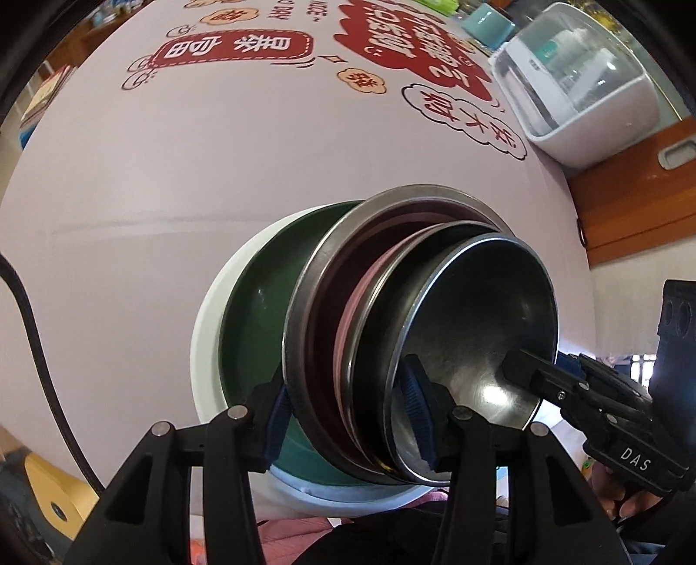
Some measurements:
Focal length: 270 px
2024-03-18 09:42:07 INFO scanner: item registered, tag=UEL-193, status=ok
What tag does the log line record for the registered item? UEL-193
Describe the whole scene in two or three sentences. A black gripper is at a stack of tilted metal bowls, with a green dish and a white-rimmed dish beneath them, at a table with a pale pink cover. Red Chinese characters and decorations are printed on the cover. A white container with a clear lid stands at the far right of the table, near a brown wooden panel.
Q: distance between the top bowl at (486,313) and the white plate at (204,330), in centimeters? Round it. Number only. 16
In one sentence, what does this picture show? A black gripper reaches around a stack of bowls and dishes at a pale table covered with red Chinese lettering.
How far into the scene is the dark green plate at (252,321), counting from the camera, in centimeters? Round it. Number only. 13
